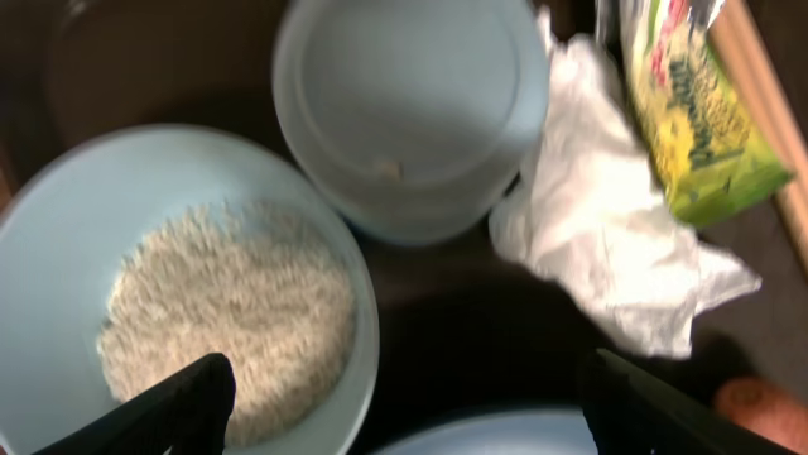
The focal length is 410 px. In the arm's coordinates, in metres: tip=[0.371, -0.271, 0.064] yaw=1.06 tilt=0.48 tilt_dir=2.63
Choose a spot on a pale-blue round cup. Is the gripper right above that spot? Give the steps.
Pale-blue round cup: pixel (410, 108)
Going straight down, the gripper lands at: (404, 317)
Error right in the picture ≈ 0.000 m
Error up in the picture ≈ 0.056 m
Picture right, in the arm's axes = (cos(yaw), sin(yaw)) = (cos(1.06), sin(1.06)) = (0.489, 0.872)
Picture up, in the arm's axes = (-sin(yaw), cos(yaw)) = (-0.872, 0.489)
Move = error right · picture right + error up · picture up = 0.000 · (0.489, 0.872) + 0.056 · (-0.872, 0.489) = (-0.049, 0.027) m
Goal = tip + move = (0.371, -0.271) + (-0.049, 0.027) = (0.322, -0.244) m
Distance to move = √((-0.049)² + 0.027²) = 0.056 m
Lined up (within 0.02 m)? 0.056 ≥ 0.02, so no
